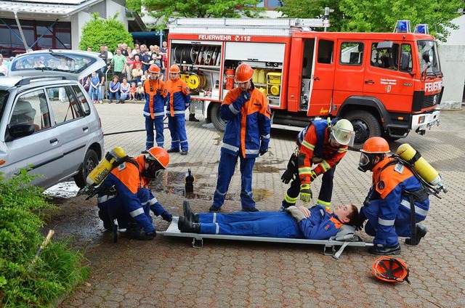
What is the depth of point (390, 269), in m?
4.840
